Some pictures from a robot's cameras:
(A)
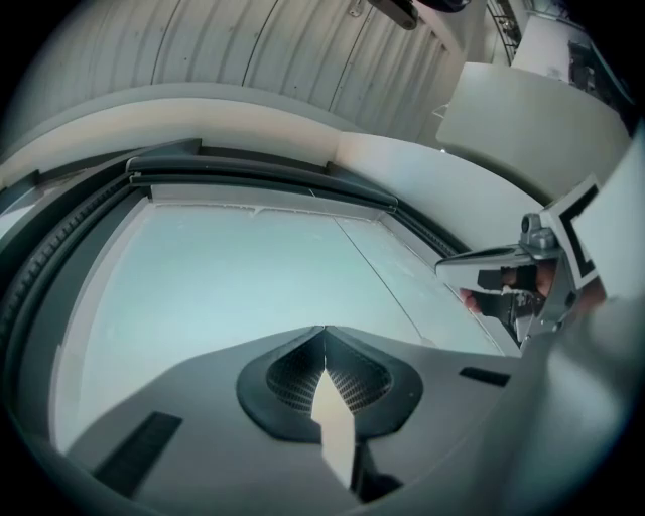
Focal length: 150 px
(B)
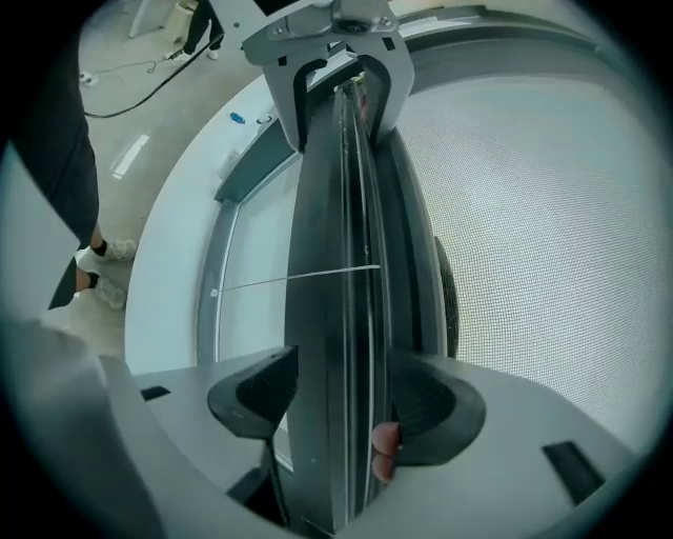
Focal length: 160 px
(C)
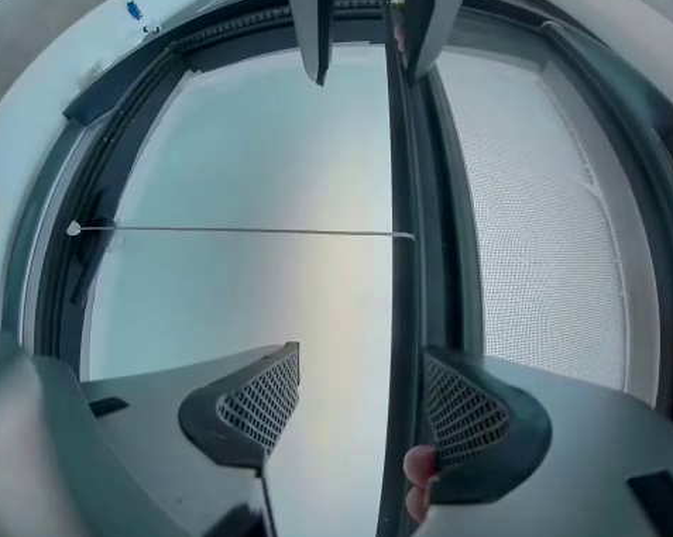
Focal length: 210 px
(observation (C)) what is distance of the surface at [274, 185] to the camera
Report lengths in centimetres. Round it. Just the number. 22
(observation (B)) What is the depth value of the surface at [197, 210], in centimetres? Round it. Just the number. 52
